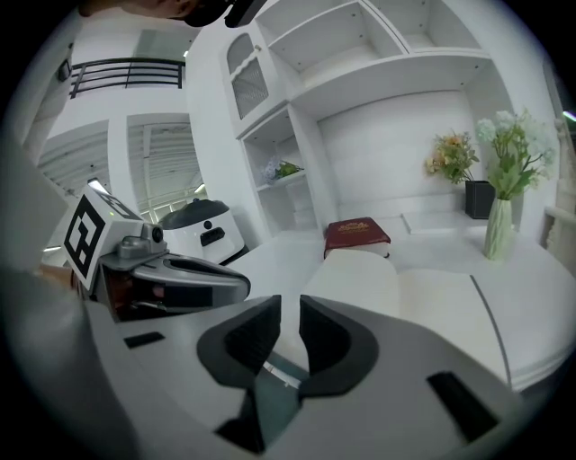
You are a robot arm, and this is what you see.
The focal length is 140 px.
**Camera-wise, point (x=214, y=202) or point (x=411, y=203), which is closer?**
point (x=411, y=203)

**How far from the camera would you say point (x=223, y=285) is? Round it.**
~11 centimetres

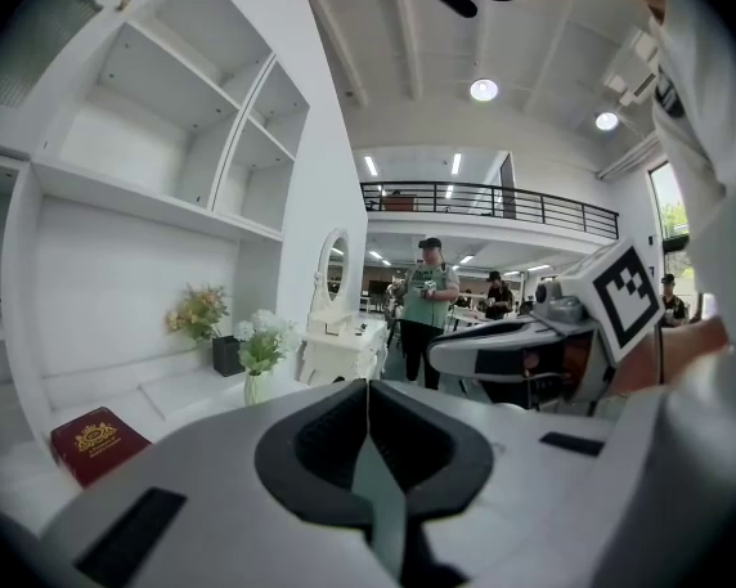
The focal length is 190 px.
**Camera-wise, point (x=439, y=153) or point (x=337, y=103), which is closer?**
point (x=337, y=103)

**How far from the camera would you say point (x=472, y=157) is? Round it.**
~428 centimetres

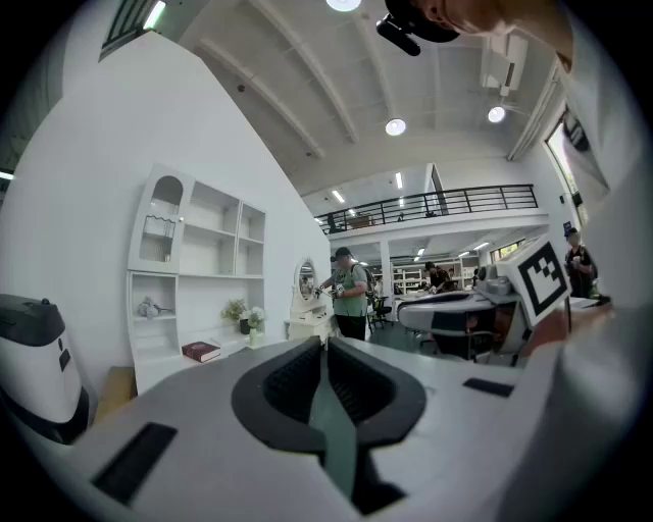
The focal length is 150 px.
**Camera-wise, point (x=305, y=227) or point (x=347, y=151), which is closer?**
point (x=305, y=227)

**How far from the camera would you say point (x=239, y=157) is? Round it.**
~137 centimetres

